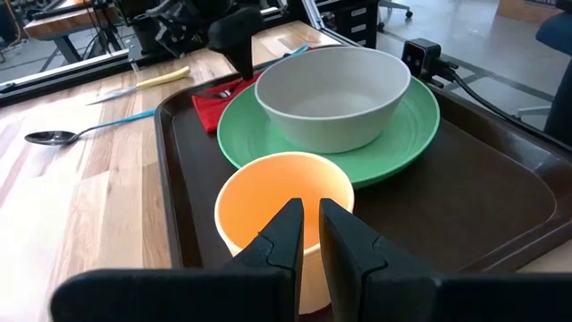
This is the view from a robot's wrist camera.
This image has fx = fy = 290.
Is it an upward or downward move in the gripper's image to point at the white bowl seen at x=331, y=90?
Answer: up
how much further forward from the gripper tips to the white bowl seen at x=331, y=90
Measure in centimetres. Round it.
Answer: 32
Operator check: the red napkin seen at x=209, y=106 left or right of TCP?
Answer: left
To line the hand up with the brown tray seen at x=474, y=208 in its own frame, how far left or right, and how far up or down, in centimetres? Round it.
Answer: 16 to the right / 7 down
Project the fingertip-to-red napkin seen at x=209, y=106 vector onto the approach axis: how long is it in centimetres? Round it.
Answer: 37
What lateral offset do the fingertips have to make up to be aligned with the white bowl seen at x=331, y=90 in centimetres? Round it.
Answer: 5 to the right
